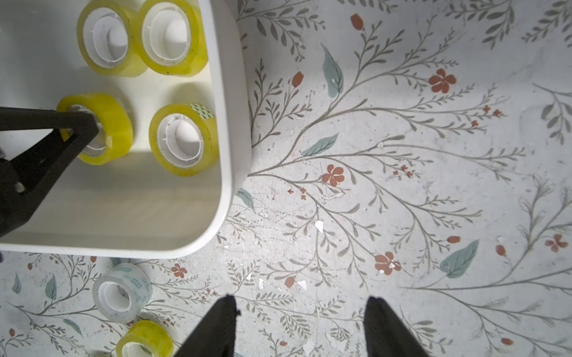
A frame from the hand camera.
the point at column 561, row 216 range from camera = 16 cm
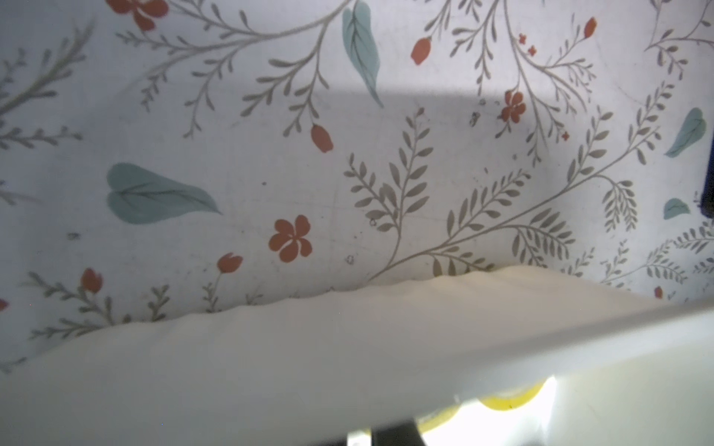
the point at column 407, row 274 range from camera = 11 cm
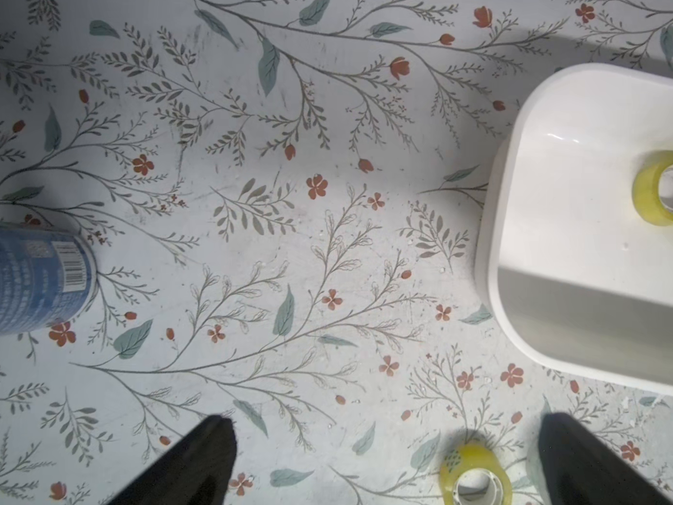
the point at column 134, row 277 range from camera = 27 cm
